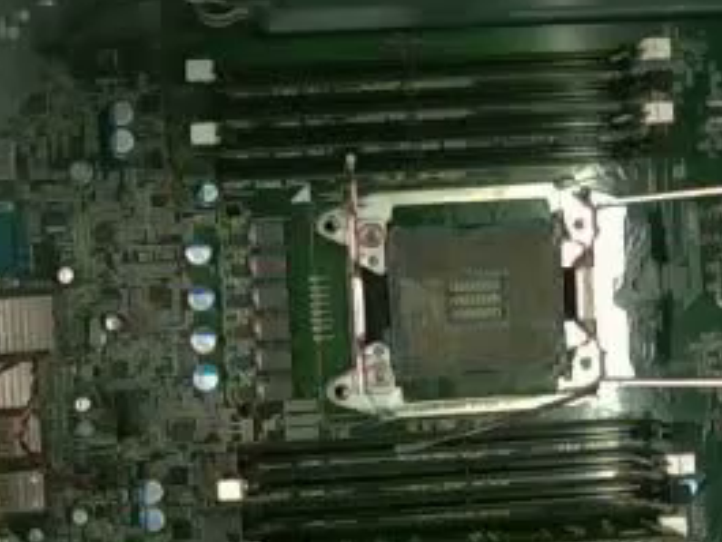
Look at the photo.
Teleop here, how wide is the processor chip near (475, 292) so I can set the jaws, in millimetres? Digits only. 58
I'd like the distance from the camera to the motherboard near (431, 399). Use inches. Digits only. 14.2
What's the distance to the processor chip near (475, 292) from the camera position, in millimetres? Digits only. 359
